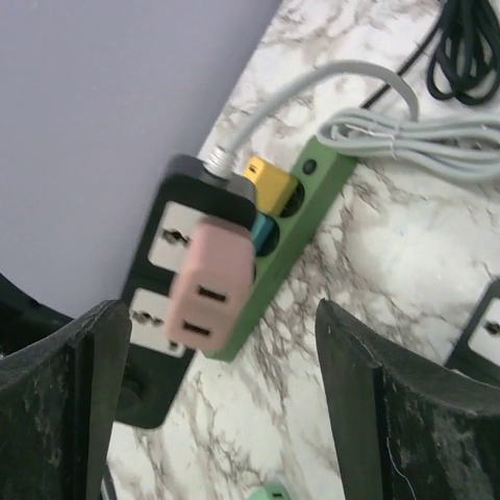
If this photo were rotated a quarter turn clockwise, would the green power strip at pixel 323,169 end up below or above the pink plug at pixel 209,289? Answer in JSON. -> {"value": "below"}
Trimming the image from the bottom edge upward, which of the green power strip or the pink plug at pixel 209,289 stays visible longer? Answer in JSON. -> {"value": "the green power strip"}
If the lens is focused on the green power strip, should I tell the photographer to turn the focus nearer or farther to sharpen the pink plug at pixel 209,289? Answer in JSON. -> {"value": "nearer"}
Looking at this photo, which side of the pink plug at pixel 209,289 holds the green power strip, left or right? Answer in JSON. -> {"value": "right"}
